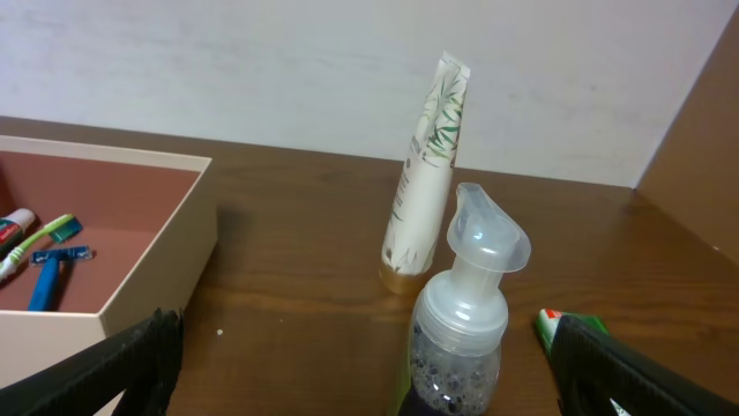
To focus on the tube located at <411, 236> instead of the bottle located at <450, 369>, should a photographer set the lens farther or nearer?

Farther.

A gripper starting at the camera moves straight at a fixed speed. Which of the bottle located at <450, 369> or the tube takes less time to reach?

The bottle.

